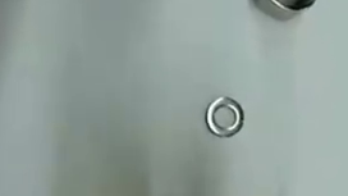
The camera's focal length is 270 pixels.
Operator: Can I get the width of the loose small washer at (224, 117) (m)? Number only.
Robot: 0.019
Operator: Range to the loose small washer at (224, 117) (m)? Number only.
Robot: 0.131
